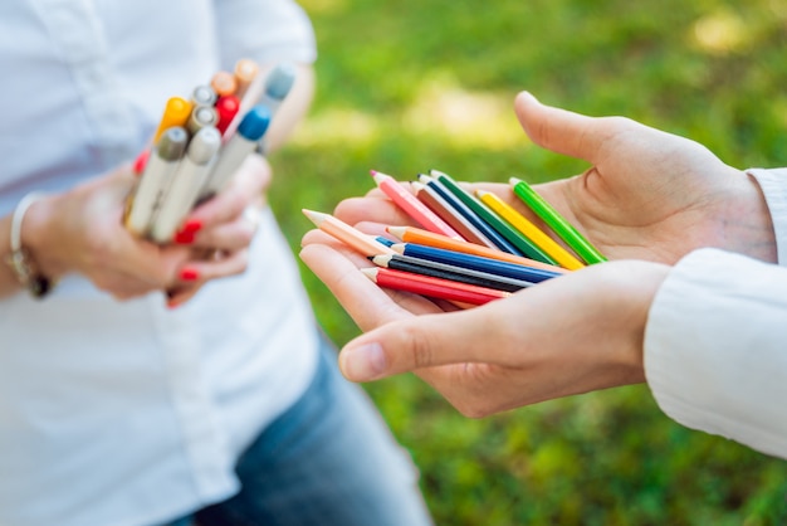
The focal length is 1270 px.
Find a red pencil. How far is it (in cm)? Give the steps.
Position in the image: (433, 286)
Endpoints: (361, 271), (509, 295)
Apparent size = sqrt((509 - 361)^2 + (295 - 271)^2) = 150 px
Physical size: about 7.5 cm
Depth = focal length * physical size / apparent size = 1270 * 7.5 / 150 = 63.5 cm
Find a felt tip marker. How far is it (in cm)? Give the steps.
Position in the image: (186, 183)
Endpoints: (157, 242), (214, 127)
Apparent size = sqrt((214 - 157)^2 + (242 - 127)^2) = 128 px
Physical size: about 6.5 cm
Depth = focal length * physical size / apparent size = 1270 * 6.5 / 128 = 64.5 cm
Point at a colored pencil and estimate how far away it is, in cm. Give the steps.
Position in the image: (464, 247)
Endpoints: (386, 229), (567, 271)
Apparent size = sqrt((567 - 386)^2 + (271 - 229)^2) = 186 px
Physical size: about 9.7 cm
Depth = focal length * physical size / apparent size = 1270 * 9.7 / 186 = 66.2 cm
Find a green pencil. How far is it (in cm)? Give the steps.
Position in the image: (493, 219)
Endpoints: (431, 170), (556, 263)
Apparent size = sqrt((556 - 431)^2 + (263 - 170)^2) = 156 px
Physical size: about 8.5 cm
Depth = focal length * physical size / apparent size = 1270 * 8.5 / 156 = 69.2 cm
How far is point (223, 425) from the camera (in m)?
0.76
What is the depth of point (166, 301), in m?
0.72
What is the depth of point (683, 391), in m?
0.56
